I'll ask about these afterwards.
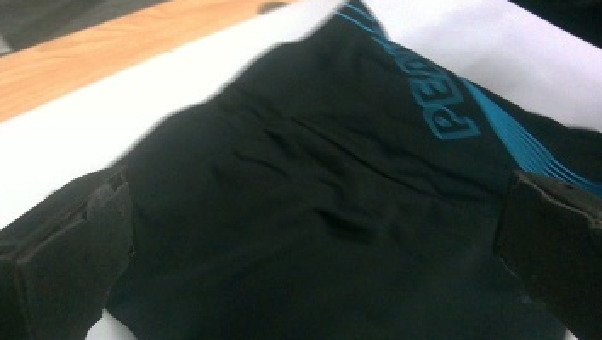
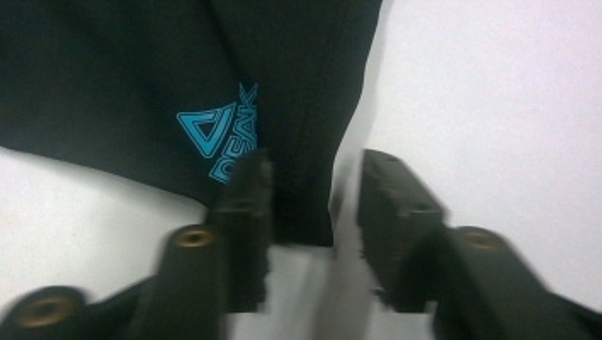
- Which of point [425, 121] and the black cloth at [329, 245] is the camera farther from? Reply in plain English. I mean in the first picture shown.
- Point [425, 121] sits farther back.
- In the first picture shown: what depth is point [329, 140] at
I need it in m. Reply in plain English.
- 0.281 m, roughly.
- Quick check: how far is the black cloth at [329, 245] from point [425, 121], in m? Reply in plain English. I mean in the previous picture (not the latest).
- roughly 0.149 m
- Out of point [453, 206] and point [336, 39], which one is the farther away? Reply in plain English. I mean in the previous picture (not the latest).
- I'd go with point [336, 39].
